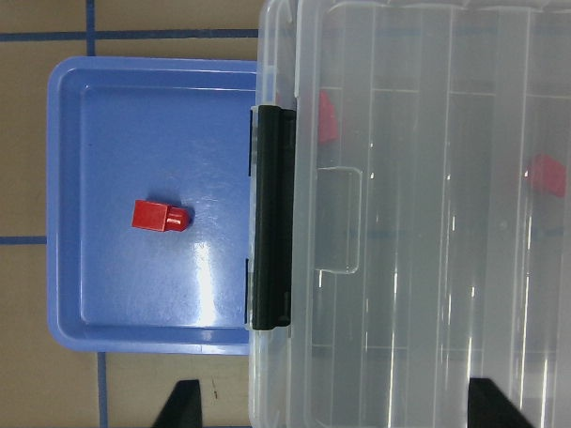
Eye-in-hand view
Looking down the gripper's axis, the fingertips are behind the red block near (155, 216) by 0.33 m.
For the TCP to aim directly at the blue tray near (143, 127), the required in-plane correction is 0.20 m to the left and 0.14 m up.
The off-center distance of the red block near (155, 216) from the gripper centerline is 0.18 m to the left.
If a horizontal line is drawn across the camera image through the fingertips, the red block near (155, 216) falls above it.
